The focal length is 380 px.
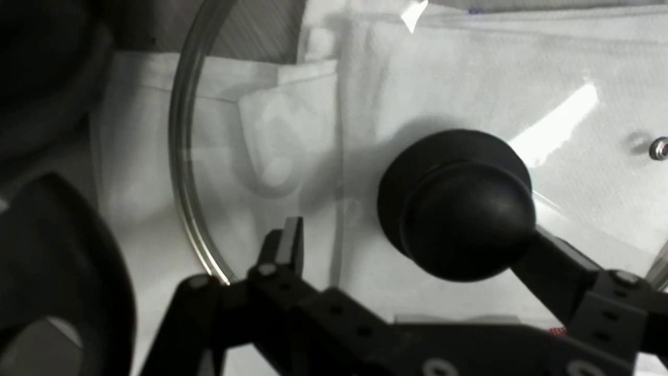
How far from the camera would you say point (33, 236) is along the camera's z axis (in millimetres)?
91

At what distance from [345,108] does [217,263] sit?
108 mm

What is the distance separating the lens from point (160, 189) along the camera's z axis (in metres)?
0.20

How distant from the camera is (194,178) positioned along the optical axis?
0.19 m

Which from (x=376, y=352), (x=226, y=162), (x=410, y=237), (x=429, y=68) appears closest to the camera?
(x=376, y=352)

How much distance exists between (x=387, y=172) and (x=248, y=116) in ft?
0.23

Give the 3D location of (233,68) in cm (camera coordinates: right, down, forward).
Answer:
(-4.6, -5.5, 17.4)

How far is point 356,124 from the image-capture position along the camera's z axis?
176 millimetres

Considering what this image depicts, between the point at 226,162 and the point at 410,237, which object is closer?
the point at 410,237

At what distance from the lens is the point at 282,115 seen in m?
0.18

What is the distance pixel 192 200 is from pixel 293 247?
89mm

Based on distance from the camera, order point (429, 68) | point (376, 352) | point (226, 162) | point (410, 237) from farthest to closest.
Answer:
point (226, 162) > point (429, 68) > point (410, 237) > point (376, 352)

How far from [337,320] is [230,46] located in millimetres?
134

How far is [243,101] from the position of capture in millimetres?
177

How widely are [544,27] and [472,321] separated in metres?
0.15

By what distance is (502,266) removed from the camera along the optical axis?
0.14 metres

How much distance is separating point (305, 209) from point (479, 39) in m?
0.11

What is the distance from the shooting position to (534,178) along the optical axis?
182mm

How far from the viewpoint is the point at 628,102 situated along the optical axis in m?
0.17

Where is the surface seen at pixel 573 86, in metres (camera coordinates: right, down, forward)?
(0.104, -0.045, 0.166)

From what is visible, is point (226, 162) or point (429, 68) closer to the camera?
point (429, 68)

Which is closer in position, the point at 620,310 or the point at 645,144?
the point at 620,310

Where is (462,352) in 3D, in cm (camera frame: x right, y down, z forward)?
(2.9, 3.7, 8.6)
